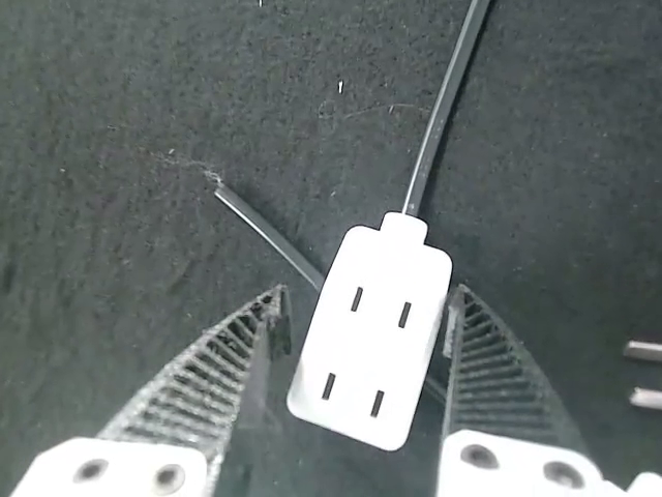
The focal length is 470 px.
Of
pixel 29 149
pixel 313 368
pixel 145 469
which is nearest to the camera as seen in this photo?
pixel 145 469

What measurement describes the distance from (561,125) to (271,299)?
0.093m

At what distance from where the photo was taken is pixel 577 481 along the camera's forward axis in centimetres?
7.1

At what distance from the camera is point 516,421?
0.276 feet

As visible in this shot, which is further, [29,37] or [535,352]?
[29,37]

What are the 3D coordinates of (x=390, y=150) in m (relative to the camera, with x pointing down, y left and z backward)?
(-0.027, -0.019, -0.140)

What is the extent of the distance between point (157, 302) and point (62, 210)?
0.046 meters

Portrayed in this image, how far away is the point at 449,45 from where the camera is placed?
138mm

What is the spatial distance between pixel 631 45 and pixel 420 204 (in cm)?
7.2

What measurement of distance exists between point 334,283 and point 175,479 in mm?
59

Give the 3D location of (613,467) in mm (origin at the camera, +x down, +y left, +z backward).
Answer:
(60, -77, -124)

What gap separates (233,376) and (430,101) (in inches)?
3.73

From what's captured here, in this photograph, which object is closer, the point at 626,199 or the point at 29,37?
the point at 626,199

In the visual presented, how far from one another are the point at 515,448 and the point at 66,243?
146 mm

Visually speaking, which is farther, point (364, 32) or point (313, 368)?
point (364, 32)

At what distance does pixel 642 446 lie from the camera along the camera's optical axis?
0.405 feet

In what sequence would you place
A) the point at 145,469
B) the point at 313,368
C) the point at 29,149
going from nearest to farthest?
the point at 145,469 → the point at 313,368 → the point at 29,149

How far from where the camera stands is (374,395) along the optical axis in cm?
11.3

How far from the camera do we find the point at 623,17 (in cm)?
13.1

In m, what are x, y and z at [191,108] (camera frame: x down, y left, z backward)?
(-0.043, 0.043, -0.152)

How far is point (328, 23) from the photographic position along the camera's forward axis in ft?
0.477

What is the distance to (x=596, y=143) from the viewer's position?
5.12 inches

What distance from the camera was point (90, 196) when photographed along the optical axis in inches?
6.17
